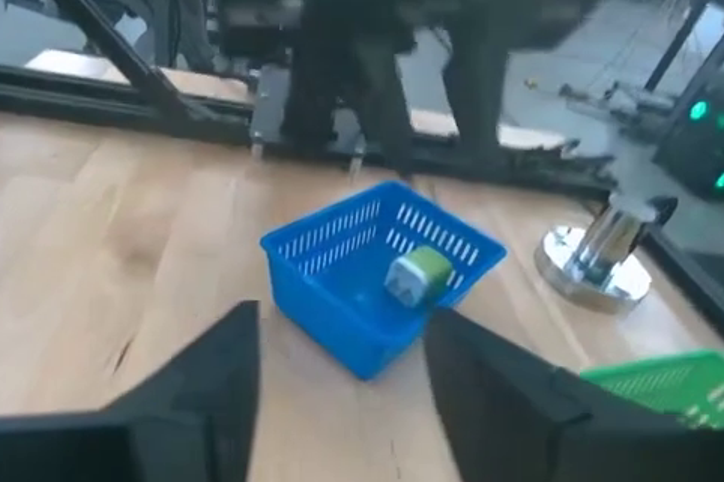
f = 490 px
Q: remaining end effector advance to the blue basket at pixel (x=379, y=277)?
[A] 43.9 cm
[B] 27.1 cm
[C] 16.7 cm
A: [B] 27.1 cm
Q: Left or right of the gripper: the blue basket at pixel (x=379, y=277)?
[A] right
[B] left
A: [A] right
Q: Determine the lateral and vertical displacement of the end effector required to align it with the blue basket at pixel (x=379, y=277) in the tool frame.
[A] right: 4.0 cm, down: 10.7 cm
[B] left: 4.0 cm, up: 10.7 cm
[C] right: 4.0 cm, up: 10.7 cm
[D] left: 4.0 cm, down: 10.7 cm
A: [A] right: 4.0 cm, down: 10.7 cm
